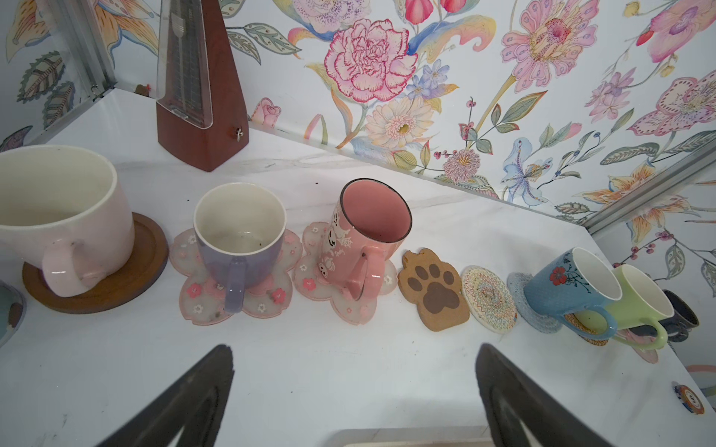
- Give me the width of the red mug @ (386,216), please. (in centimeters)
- To fit around the red mug @ (386,216), the fingers should spread 7.5 cm.
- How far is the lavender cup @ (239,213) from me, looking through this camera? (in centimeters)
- The estimated depth of the lavender cup @ (239,213) from the camera is 30.0 cm.
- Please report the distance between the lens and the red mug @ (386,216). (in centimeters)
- Seen from the camera, the red mug @ (386,216) lies at a depth of 31.2 cm.
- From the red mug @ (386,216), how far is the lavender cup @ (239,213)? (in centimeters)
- distance from the red mug @ (386,216) to the lavender cup @ (239,213) is roughly 17.7 cm
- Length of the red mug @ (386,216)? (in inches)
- The span of the red mug @ (386,216) along its longest direction is 5.3 in.
